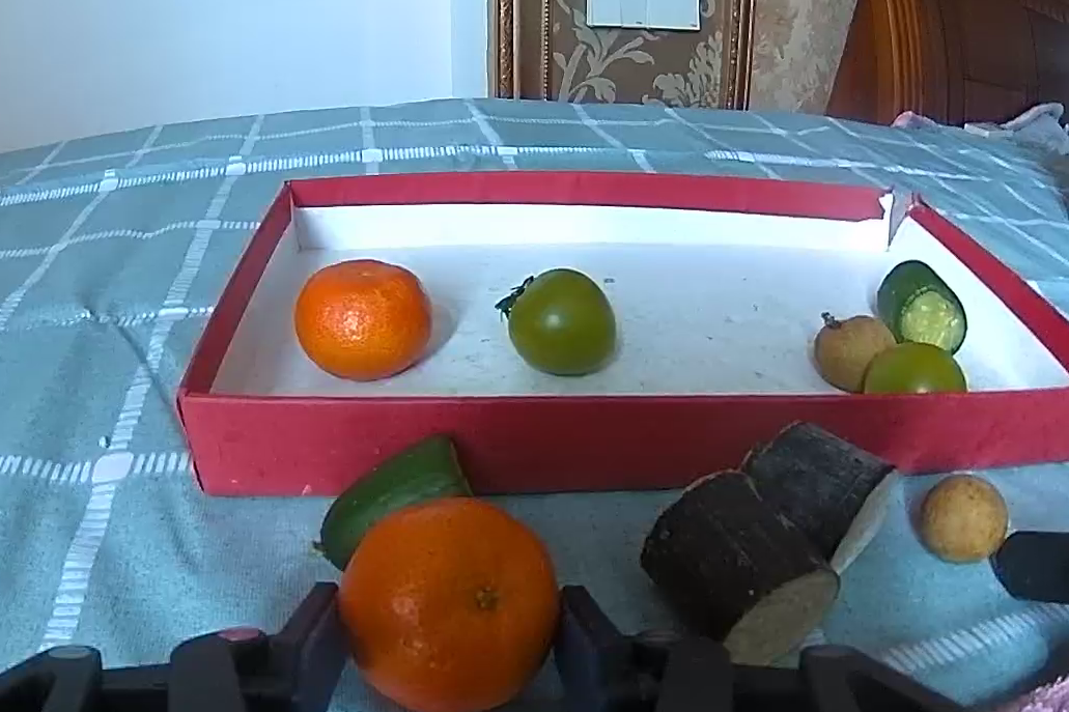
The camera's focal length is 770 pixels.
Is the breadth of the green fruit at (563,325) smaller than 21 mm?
No.
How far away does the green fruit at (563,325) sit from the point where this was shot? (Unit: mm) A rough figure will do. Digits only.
241
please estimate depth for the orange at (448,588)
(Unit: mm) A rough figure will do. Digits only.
135
